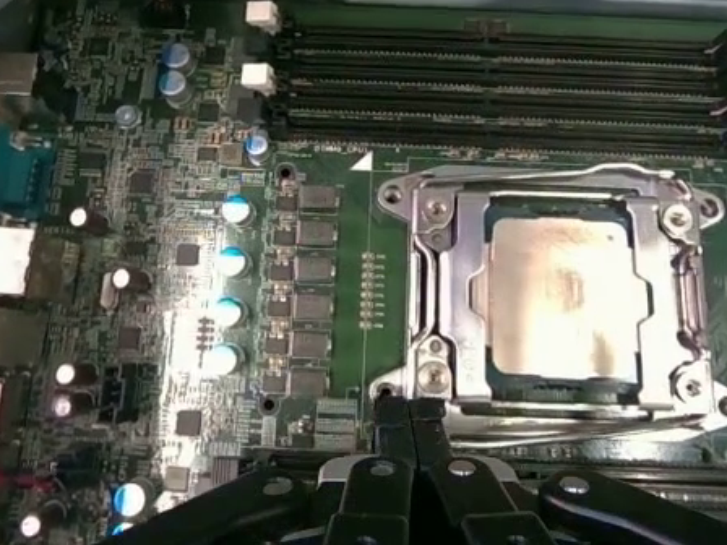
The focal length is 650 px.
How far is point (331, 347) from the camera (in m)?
0.179
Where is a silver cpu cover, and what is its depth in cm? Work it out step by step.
Pixel: (555, 278)
Endpoints: (408, 307), (705, 304)
Apparent size = sqrt((705 - 408)^2 + (307 - 304)^2) = 297 px
True size ≈ 8.3 cm
Depth = focal length * true size / apparent size = 650 * 8.3 / 297 = 18.2 cm
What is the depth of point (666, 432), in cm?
17.3
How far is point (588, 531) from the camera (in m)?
0.105
